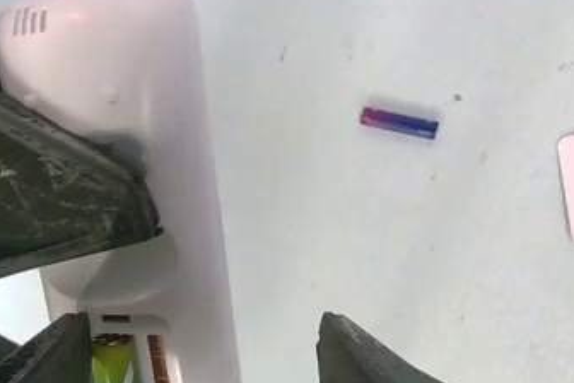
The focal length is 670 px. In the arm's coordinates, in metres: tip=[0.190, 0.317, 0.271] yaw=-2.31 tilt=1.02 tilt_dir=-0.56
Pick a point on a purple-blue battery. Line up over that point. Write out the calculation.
Purple-blue battery: at (378, 118)
Where the gripper would land: (205, 331)
Offset right in the image ≈ 0.031 m
Offset up in the image ≈ 0.120 m
Image right, in the arm's axes = (cos(yaw), sin(yaw)) = (cos(-2.31), sin(-2.31)) = (-0.674, -0.739)
Image up, in the arm's axes = (-sin(yaw), cos(yaw)) = (0.739, -0.674)
Move = offset right × image right + offset up × image up = 0.031 × (-0.674, -0.739) + 0.120 × (0.739, -0.674) = (0.068, -0.104) m
Target = tip + move = (0.190, 0.317) + (0.068, -0.104) = (0.258, 0.213) m
Length of the move = √(0.068² + (-0.104)²) = 0.124 m
Already lined up (within 0.02 m)? 0.124 ≥ 0.02, so no
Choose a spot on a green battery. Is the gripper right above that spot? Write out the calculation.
Green battery: at (117, 380)
Where the gripper would land: (205, 331)
Offset right in the image ≈ -0.020 m
Offset up in the image ≈ -0.010 m
Image right, in the arm's axes = (cos(yaw), sin(yaw)) = (cos(-2.31), sin(-2.31)) = (-0.674, -0.739)
Image up, in the arm's axes = (-sin(yaw), cos(yaw)) = (0.739, -0.674)
Move = offset right × image right + offset up × image up = -0.020 × (-0.674, -0.739) + (-0.010) × (0.739, -0.674) = (0.006, 0.022) m
Target = tip + move = (0.190, 0.317) + (0.006, 0.022) = (0.196, 0.339) m
Length of the move = √(0.006² + 0.022²) = 0.023 m
Lined up (within 0.02 m)? 0.023 ≥ 0.02, so no
